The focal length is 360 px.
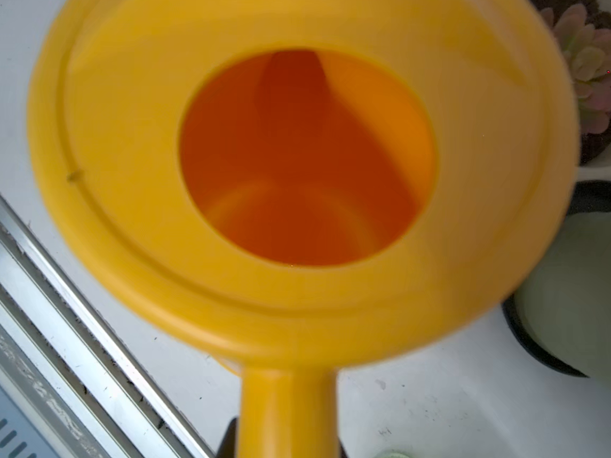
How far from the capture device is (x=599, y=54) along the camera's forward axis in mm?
182

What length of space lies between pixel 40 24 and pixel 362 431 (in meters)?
0.371

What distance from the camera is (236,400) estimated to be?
0.270 m

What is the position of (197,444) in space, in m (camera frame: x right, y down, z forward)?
(-0.084, 0.156, 0.269)

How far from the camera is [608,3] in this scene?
0.199 m

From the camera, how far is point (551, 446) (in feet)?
0.946

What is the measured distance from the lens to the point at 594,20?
0.199m

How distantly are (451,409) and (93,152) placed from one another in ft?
0.992

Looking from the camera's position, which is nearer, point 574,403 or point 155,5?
point 155,5

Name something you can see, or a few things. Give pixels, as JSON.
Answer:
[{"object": "yellow watering can", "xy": [302, 159]}]

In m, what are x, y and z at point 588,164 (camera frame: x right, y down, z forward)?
(0.135, -0.029, 0.187)

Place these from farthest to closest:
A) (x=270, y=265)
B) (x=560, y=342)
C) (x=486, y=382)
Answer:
(x=486, y=382) > (x=560, y=342) > (x=270, y=265)

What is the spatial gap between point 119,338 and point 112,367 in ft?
0.075

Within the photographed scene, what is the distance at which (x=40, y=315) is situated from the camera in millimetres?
257

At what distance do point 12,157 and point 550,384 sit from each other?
43.4 centimetres

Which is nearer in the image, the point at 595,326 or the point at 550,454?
the point at 595,326

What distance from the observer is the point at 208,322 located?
47 mm

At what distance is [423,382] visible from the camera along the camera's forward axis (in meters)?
0.279
